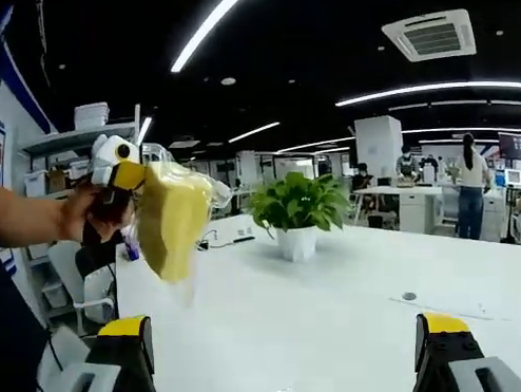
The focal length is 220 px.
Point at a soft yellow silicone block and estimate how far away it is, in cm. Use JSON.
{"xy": [175, 196], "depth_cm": 14.5}
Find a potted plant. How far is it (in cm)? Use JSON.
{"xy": [295, 204], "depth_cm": 71.3}
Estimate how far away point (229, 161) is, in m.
5.72
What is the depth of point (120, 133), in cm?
170.5
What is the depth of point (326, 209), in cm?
77.8
